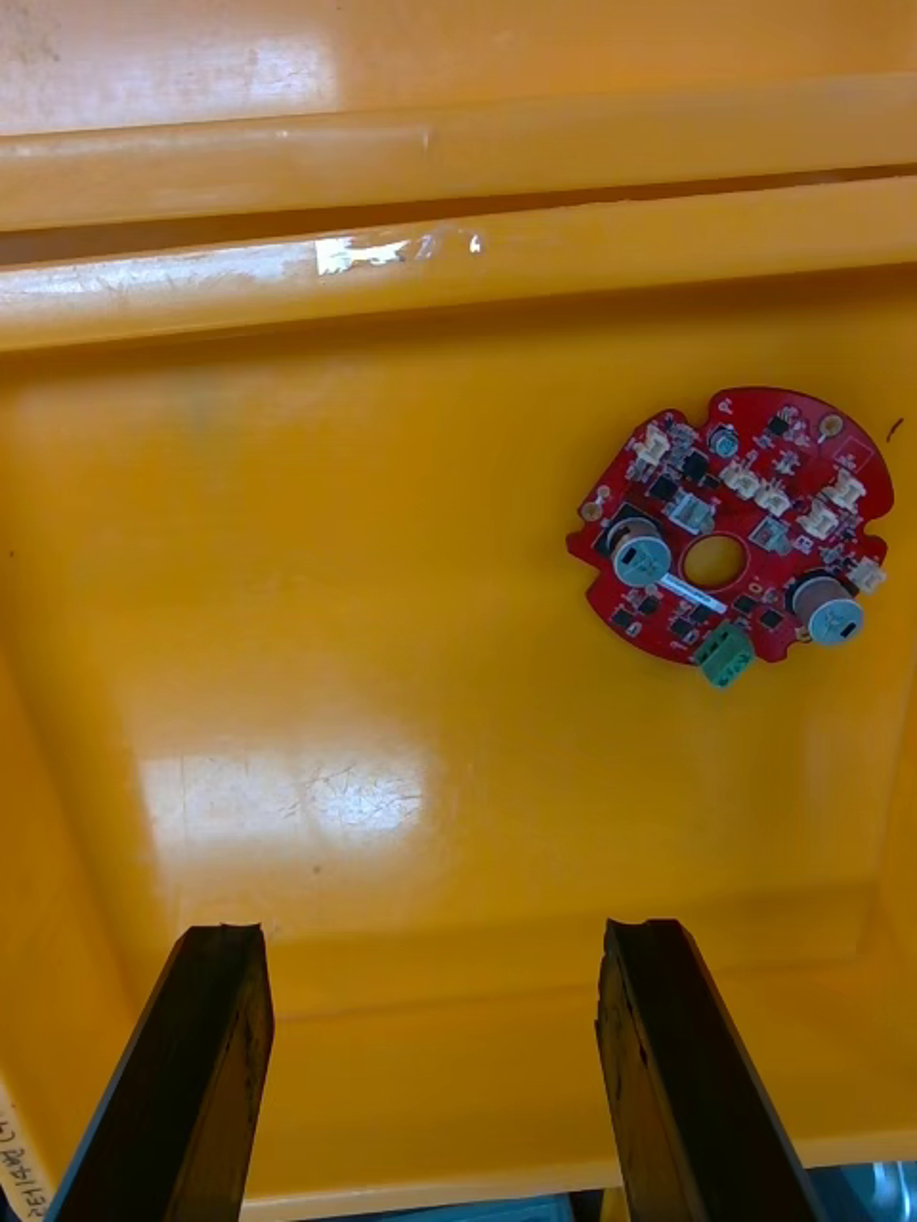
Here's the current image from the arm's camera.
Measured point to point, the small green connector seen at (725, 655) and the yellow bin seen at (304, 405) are one hundred fifty-one millimetres apart.
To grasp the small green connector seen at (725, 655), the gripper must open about seventeen millimetres.
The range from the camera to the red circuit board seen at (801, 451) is two hundred ten millimetres.
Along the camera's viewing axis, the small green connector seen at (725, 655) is two hundred forty millimetres out.
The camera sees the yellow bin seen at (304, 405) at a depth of two hundred twelve millimetres.
